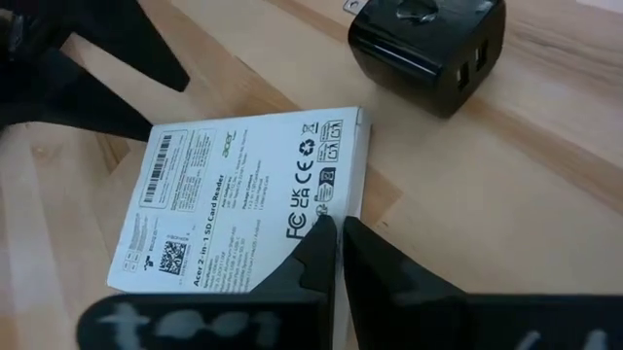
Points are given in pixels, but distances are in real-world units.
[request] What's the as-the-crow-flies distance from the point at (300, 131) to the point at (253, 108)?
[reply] 0.045 metres
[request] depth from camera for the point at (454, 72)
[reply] 0.094 metres
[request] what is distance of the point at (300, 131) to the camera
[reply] 0.124 metres
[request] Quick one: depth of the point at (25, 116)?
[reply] 0.140 metres
